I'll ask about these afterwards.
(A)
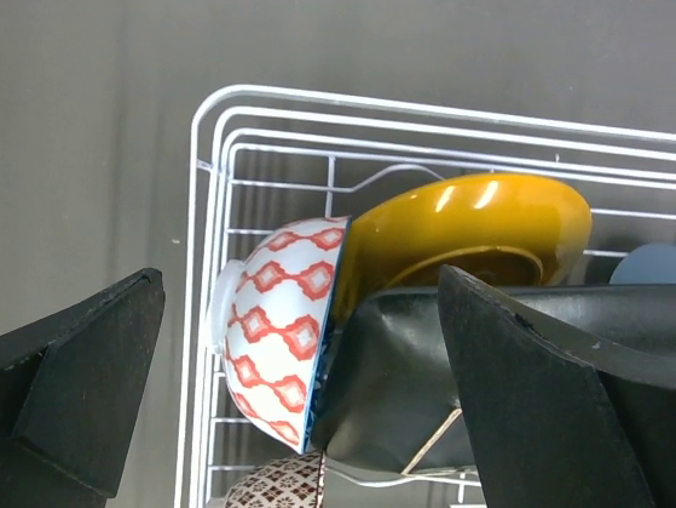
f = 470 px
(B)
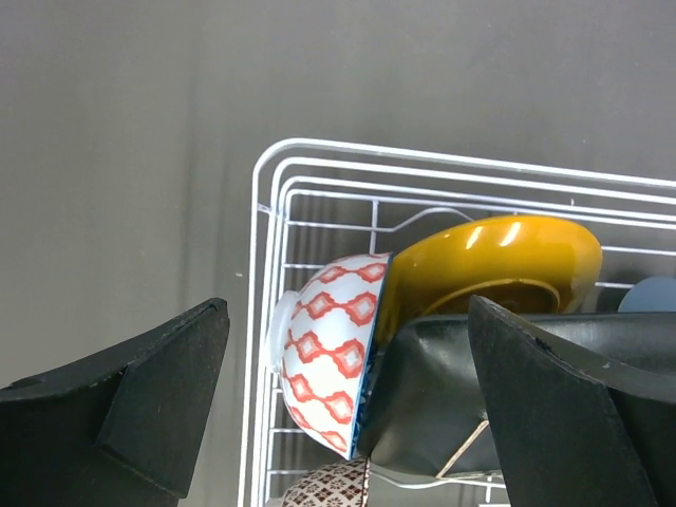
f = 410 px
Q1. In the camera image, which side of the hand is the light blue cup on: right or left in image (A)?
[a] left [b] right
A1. [b] right

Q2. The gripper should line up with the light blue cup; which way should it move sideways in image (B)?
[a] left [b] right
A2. [b] right

